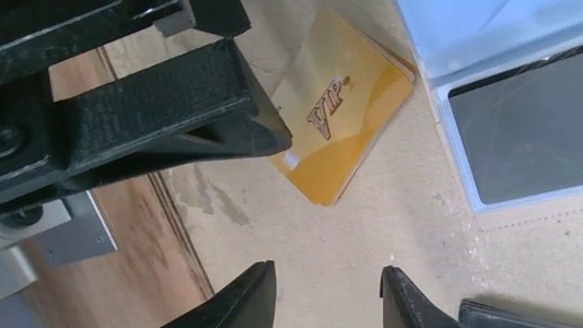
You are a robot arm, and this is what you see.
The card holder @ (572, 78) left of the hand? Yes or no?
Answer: No.
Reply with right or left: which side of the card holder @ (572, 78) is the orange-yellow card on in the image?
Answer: Left.
